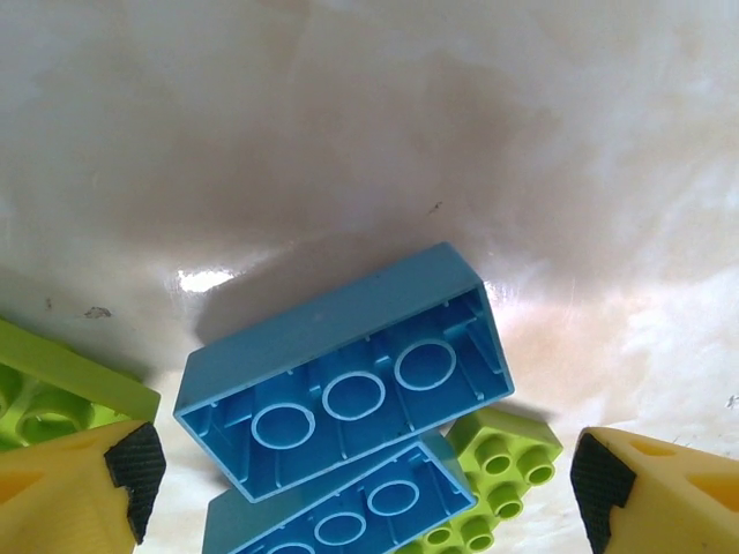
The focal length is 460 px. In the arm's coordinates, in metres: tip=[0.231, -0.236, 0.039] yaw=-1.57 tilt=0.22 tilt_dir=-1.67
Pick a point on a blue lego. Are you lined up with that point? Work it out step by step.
Blue lego: pixel (348, 369)
Spot straight below the gripper: (360, 426)
Offset right in the image ~ -0.002 m
Offset up in the image ~ 0.016 m
Image right, in the arm's axes = (cos(yaw), sin(yaw)) = (cos(-1.57), sin(-1.57)) = (0.001, -1.000)
Image up, in the arm's axes = (-sin(yaw), cos(yaw)) = (1.000, 0.001)
Move = offset right * image right + offset up * image up = -0.002 * (0.001, -1.000) + 0.016 * (1.000, 0.001) = (0.016, 0.002) m
New position = tip + move = (0.231, -0.236) + (0.016, 0.002) = (0.247, -0.234) m
Length of the move = sqrt(0.016**2 + 0.002**2) = 0.016 m
Lined up (within 0.02 m)? 0.016 < 0.02, so yes
